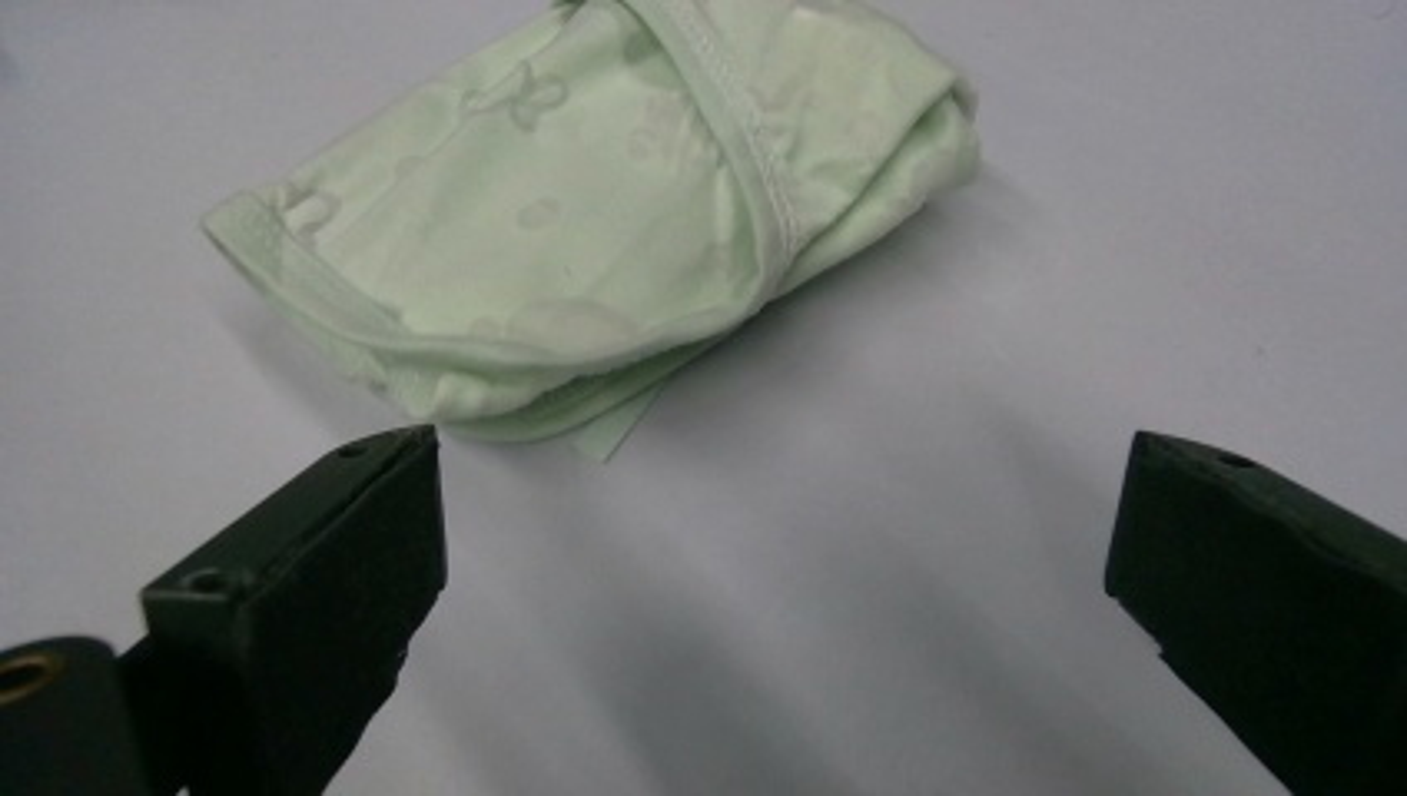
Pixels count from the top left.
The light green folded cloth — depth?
14 centimeters
